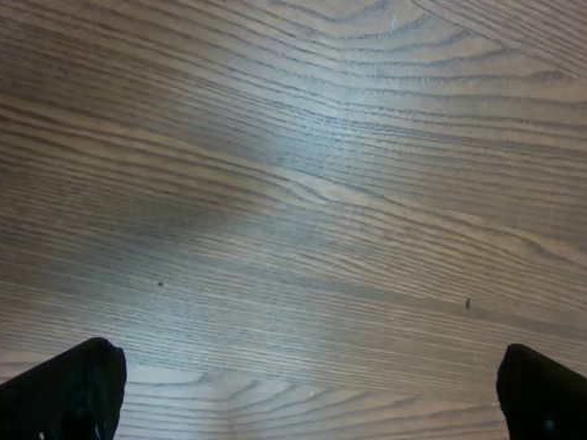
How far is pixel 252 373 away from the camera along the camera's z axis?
0.998 feet

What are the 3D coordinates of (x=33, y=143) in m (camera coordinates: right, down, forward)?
(-0.151, -0.045, 0.235)

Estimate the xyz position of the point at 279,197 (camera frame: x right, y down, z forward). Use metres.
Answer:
(-0.009, -0.015, 0.270)

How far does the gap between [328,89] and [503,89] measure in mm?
130

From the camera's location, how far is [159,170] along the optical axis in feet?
0.826

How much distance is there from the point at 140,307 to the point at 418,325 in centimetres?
21.4

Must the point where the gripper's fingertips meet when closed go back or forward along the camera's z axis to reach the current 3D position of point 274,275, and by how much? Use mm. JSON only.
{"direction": "forward", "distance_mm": 190}

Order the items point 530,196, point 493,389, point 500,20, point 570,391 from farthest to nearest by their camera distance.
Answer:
point 493,389, point 530,196, point 500,20, point 570,391

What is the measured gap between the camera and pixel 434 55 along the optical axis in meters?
0.263

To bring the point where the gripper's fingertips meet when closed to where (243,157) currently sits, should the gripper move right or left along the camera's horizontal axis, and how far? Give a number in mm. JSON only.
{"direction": "left", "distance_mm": 34}

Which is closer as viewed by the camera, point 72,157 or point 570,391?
point 570,391

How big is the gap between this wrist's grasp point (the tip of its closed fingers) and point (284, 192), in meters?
0.183

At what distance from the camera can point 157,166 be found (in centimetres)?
25.1

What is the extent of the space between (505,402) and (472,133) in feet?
0.764

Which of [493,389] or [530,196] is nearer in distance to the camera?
[530,196]

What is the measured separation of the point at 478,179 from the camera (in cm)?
29.4

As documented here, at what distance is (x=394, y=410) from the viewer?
0.341 m

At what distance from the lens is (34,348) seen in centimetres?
26.9

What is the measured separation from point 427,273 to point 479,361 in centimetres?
10.9

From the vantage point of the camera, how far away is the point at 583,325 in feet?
1.166

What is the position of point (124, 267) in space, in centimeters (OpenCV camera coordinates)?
(-11.1, 3.1, 26.4)

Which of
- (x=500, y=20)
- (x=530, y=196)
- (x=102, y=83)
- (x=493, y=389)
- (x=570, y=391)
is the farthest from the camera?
(x=493, y=389)

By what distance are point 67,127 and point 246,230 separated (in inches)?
4.84

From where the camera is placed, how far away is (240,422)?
31.5 centimetres

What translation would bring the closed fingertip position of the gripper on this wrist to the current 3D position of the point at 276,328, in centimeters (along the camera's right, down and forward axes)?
(-1.5, 4.7, 20.2)

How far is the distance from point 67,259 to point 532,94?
1.120ft
